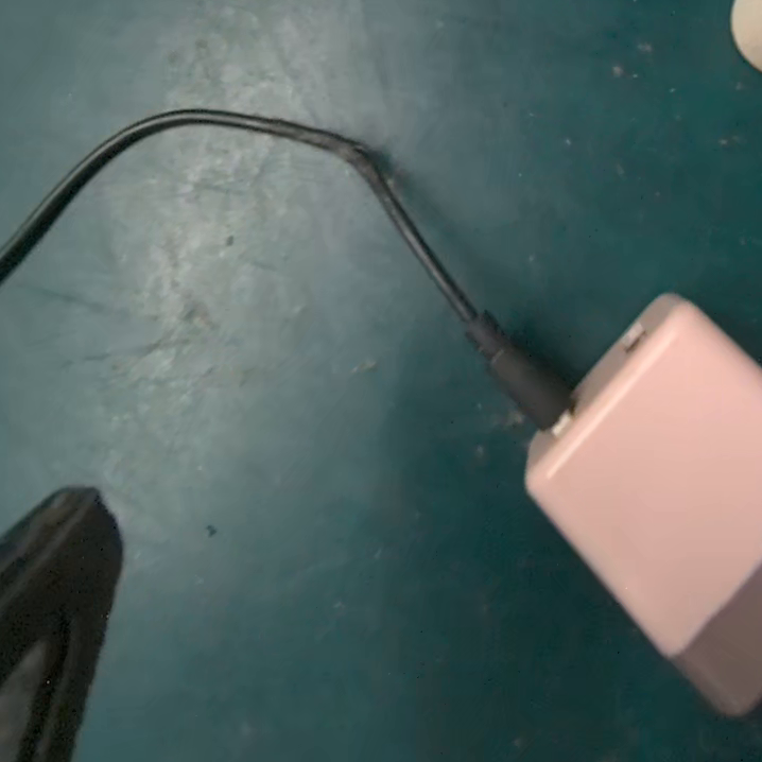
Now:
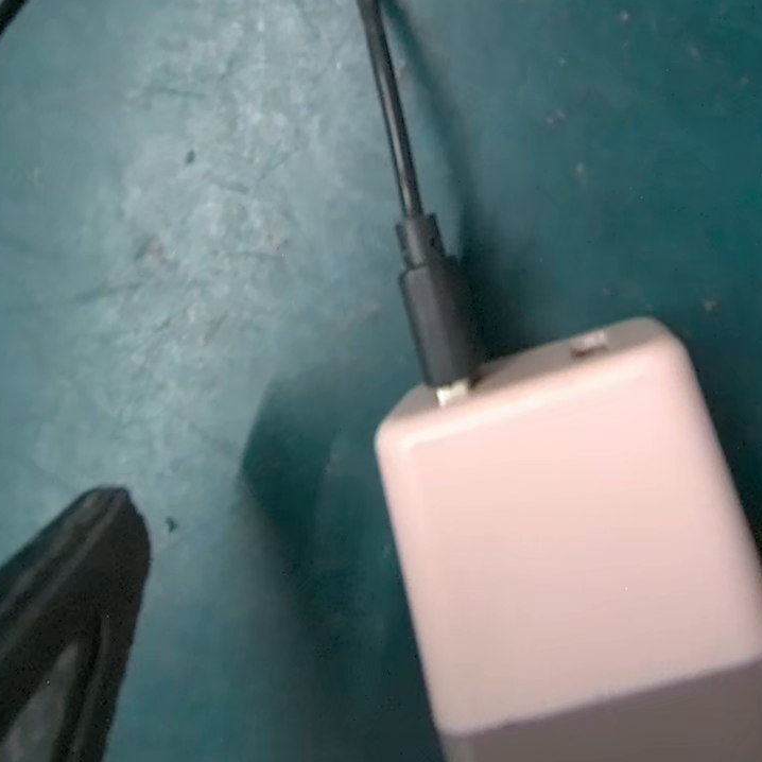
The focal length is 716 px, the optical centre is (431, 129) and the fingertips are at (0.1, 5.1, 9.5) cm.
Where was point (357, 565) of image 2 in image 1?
[356, 562]
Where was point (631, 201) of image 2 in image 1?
[570, 286]
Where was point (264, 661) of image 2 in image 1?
[282, 638]
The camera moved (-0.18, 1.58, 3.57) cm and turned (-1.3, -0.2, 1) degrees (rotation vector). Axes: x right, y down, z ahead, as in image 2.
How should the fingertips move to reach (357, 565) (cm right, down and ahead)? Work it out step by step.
Match in image 1: (356, 562)
Lens distortion: small, but non-square pixels can throw off triangulation
Depth by eye ≈ 11.2 cm
Right of the camera ≈ -1.2 cm
Down from the camera ≈ 6.4 cm
Offset = (right, down, depth) - fingertips = (-1.2, 6.4, 11.2) - (0.1, 5.1, 9.5) = (-1.3, 1.3, 1.7) cm
Between the fingers? no
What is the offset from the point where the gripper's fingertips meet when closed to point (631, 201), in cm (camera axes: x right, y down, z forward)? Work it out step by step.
Match in image 1: (570, 286)
Lens distortion: small, but non-square pixels can throw off triangulation
Depth by eye ≈ 11.3 cm
Right of the camera = (x - centre x) * depth / focal length = (631 - 431) * 11.3 / 716 = 3.2 cm
Down from the camera = (y - centre y) * depth / focal length = (201 - 129) * 11.3 / 716 = 1.1 cm
Offset = (right, down, depth) - fingertips = (3.2, 1.1, 11.3) - (0.1, 5.1, 9.5) = (3.1, -4.0, 1.8) cm
Between the fingers? no
